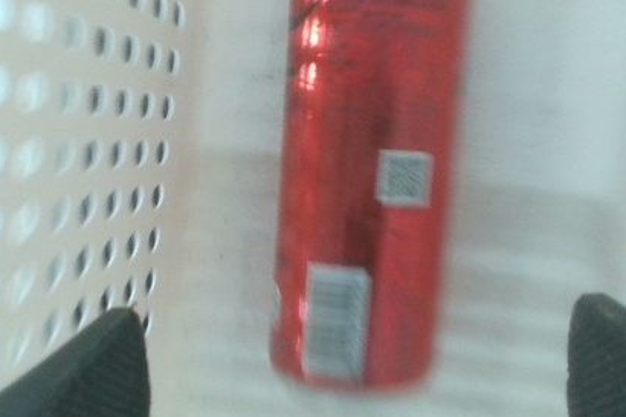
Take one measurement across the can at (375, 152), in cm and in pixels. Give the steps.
True size ~ 5.1 cm
Opposite edges: (283, 146), (451, 158)
Apparent size = sqrt((451 - 283)**2 + (158 - 146)**2) = 168 px
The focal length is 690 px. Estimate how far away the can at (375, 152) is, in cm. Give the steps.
Distance from the camera = focal length * true size / apparent size = 690 * 5.1 / 168 = 20.9 cm
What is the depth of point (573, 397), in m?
0.117
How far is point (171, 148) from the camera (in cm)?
24.1
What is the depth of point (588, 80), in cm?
23.7
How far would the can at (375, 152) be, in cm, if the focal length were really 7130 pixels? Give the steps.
Distance from the camera = focal length * true size / apparent size = 7130 * 5.1 / 168 = 216.4 cm
